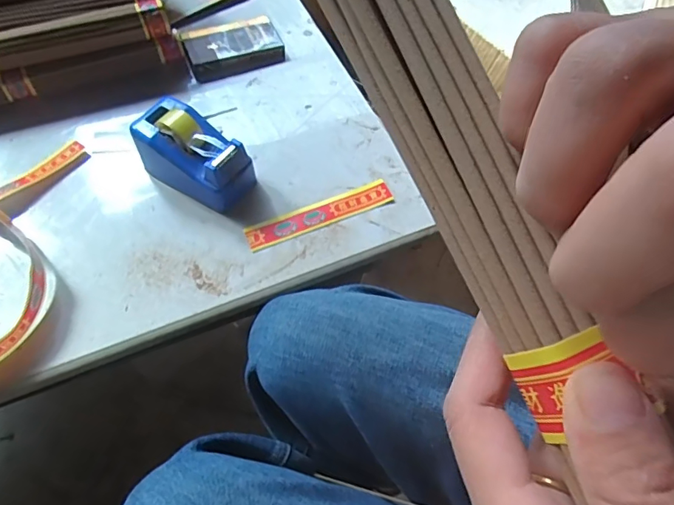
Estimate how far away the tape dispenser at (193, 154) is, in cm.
42.6
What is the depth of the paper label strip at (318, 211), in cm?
43.0
